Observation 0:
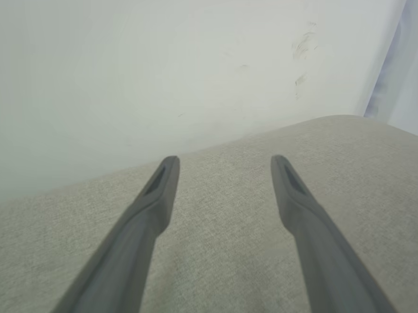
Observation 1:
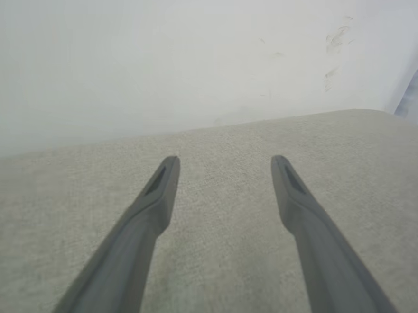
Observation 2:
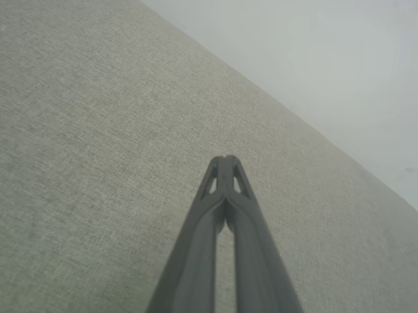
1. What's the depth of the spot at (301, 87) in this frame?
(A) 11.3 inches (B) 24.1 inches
(B) 24.1 inches
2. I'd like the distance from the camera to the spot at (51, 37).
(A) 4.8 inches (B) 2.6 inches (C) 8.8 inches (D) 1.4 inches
(C) 8.8 inches
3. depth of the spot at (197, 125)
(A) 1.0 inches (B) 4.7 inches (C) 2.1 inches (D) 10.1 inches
(D) 10.1 inches
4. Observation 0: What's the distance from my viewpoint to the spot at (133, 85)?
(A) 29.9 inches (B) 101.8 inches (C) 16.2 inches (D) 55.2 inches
(C) 16.2 inches
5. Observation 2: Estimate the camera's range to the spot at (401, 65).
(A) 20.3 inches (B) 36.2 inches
(A) 20.3 inches
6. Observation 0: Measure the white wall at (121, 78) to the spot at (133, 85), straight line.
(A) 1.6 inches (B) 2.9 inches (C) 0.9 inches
(C) 0.9 inches
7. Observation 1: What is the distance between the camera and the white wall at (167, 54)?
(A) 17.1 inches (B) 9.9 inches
(A) 17.1 inches
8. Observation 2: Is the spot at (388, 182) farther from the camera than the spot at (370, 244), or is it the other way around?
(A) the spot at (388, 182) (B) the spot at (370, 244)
(A) the spot at (388, 182)
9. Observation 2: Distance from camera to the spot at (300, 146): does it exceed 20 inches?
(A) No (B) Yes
(A) No
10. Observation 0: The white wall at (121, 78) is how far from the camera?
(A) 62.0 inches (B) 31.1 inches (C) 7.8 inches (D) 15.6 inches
(D) 15.6 inches
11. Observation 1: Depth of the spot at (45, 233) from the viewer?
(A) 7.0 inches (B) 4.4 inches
(A) 7.0 inches
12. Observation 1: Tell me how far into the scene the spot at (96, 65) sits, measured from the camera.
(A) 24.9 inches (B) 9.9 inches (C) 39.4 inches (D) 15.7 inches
(D) 15.7 inches
